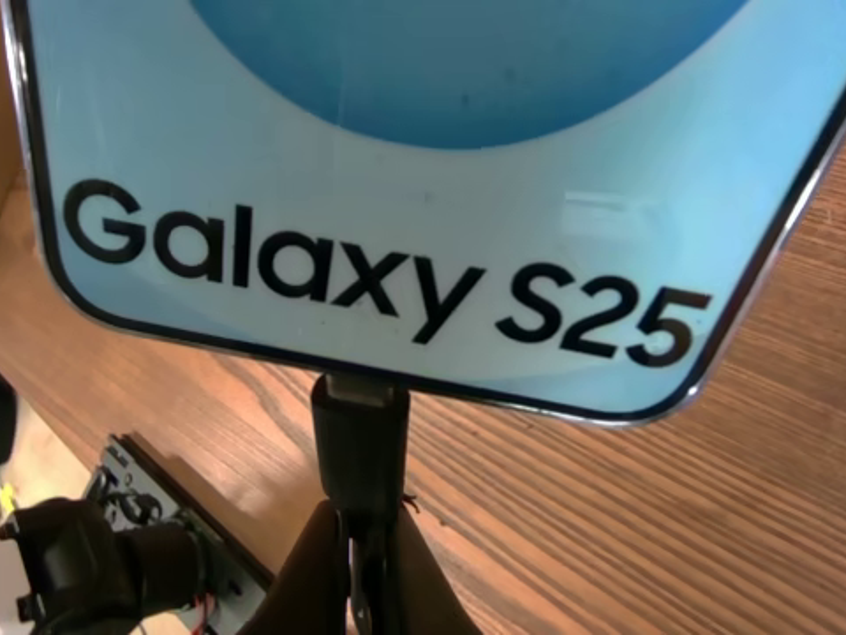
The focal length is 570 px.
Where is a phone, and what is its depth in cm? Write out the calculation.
Location: (457, 196)
Edge pixels: (37, 213), (801, 213)
Size in pixels = 801 - 37 = 764 px
Actual size ≈ 7.3 cm
Depth = focal length · actual size / size in pixels = 570 · 7.3 / 764 = 5.4 cm
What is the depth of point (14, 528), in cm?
33.0
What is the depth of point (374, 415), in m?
0.075
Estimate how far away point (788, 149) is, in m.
0.047
